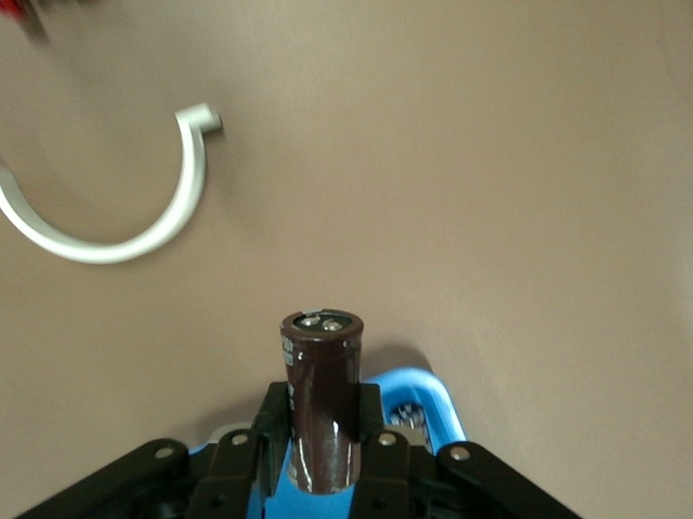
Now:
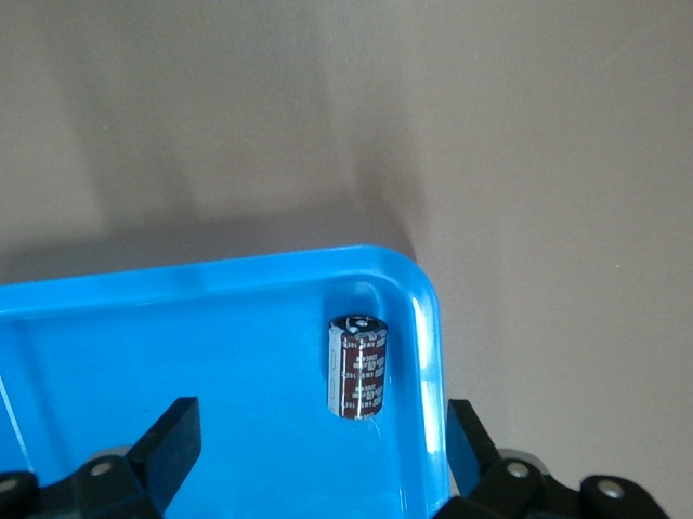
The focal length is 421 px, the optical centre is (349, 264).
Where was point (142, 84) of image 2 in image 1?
[255, 313]
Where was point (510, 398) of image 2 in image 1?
[513, 425]
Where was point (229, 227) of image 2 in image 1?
hidden
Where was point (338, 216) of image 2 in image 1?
[377, 350]
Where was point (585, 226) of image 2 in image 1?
[521, 314]
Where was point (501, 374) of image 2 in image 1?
[502, 413]
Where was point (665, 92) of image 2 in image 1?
[539, 232]
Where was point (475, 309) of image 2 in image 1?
[473, 379]
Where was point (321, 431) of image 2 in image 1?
hidden
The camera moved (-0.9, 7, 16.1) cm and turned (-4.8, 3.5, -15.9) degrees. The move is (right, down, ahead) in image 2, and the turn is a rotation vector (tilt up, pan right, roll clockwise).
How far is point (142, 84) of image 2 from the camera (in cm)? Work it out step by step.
In image 1: (255, 313)
Lens distortion: small
Without the rotation = (255, 313) rotated by (4.8, -3.5, 15.9) degrees = (223, 247)
Shift in y = 247 − 84 = 163 px
Pixels from centre = 247 − 264 = -17 px
Depth = (focal length × move down − pixels from centre × move ahead) ÷ shift = (421 × 7 − (-17) × 16.1) ÷ 163 = (2947 − (-273.7)) ÷ 163 = 3220.7 ÷ 163 = 19.8 cm
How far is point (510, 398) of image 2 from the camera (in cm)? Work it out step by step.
In image 1: (513, 425)
Lens distortion: small
Without the rotation = (513, 425) rotated by (4.8, -3.5, 15.9) degrees = (437, 417)
Shift in x = 437 − 510 = -73 px
Pixels from centre = 437 − 349 = 88 px
Depth = (focal length × move right − pixels from centre × move ahead) ÷ shift = (421 × (-0.9) − 88 × 16.1) ÷ (-73) = (-378.9 − 1416.8) ÷ (-73) = -1795.7 ÷ (-73) = 24.6 cm
